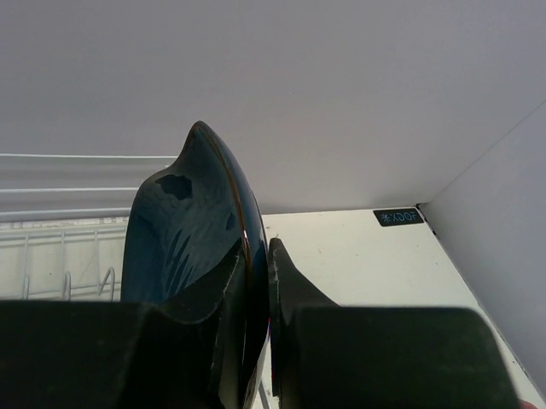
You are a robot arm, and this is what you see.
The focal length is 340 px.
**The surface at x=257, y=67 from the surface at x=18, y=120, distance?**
205 mm.

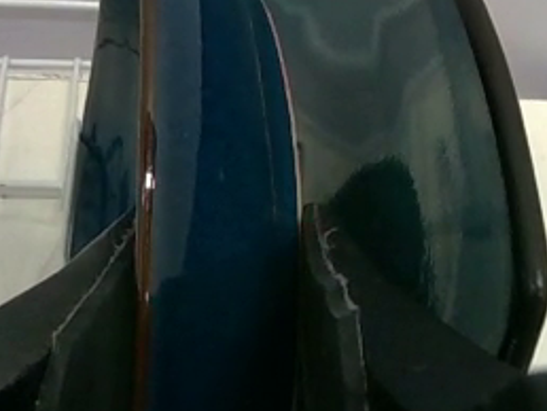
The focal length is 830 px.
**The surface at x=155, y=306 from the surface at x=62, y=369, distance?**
32 mm.

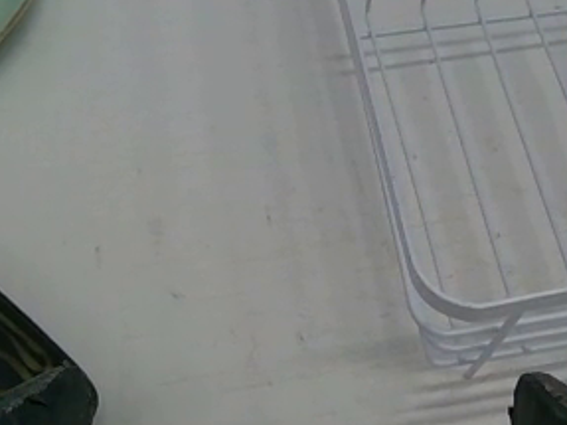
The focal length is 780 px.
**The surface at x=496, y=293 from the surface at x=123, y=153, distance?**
209 mm.

